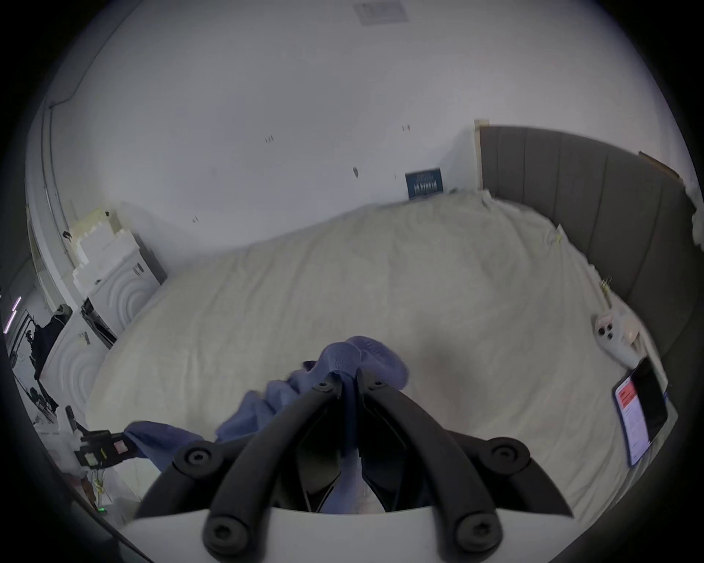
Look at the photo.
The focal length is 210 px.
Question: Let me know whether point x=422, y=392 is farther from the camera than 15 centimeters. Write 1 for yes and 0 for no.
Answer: 1

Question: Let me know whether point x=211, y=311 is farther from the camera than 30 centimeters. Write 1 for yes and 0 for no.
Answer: 1

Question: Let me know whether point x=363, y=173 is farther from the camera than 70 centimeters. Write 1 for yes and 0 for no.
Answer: 1

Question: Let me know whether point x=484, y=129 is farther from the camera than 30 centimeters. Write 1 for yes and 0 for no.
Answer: 1

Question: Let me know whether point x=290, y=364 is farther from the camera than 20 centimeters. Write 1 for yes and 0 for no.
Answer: 1

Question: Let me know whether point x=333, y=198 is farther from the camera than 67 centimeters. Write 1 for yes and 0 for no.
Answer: 1

